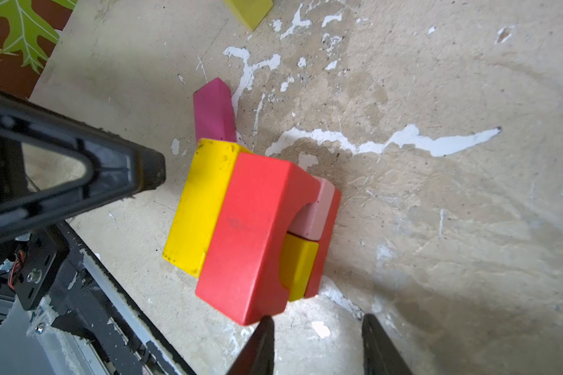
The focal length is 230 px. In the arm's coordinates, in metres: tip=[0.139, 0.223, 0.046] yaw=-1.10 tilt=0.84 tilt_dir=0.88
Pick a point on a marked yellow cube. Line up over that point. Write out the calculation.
Marked yellow cube: pixel (214, 158)
Spot straight below the gripper: (342, 313)
Error right in the image: about -0.039 m
Error up in the image: about 0.068 m
Image right, in the arm's axes = (cos(yaw), sin(yaw)) = (cos(-1.10), sin(-1.10)) = (0.454, -0.891)
Image up, in the arm's axes = (-sin(yaw), cos(yaw)) = (0.891, 0.454)
Move = error right * image right + error up * image up = -0.039 * (0.454, -0.891) + 0.068 * (0.891, 0.454) = (0.043, 0.066) m
New position = tip + move = (0.139, 0.223) + (0.043, 0.066) = (0.182, 0.289) m
Distance to move = sqrt(0.043^2 + 0.066^2) = 0.079 m
Lined up before moving (within 0.02 m)? 0.079 >= 0.02, so no
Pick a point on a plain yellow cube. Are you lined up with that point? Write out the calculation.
Plain yellow cube: pixel (249, 12)
Spot straight below the gripper: (342, 313)
Error right in the image: about -0.068 m
Error up in the image: about 0.220 m
Image right, in the arm's axes = (cos(yaw), sin(yaw)) = (cos(-1.10), sin(-1.10)) = (0.454, -0.891)
Image up, in the arm's axes = (-sin(yaw), cos(yaw)) = (0.891, 0.454)
Move = error right * image right + error up * image up = -0.068 * (0.454, -0.891) + 0.220 * (0.891, 0.454) = (0.165, 0.160) m
New position = tip + move = (0.139, 0.223) + (0.165, 0.160) = (0.304, 0.383) m
Distance to move = sqrt(0.165^2 + 0.160^2) = 0.230 m
Lined up (within 0.02 m)? 0.230 >= 0.02, so no
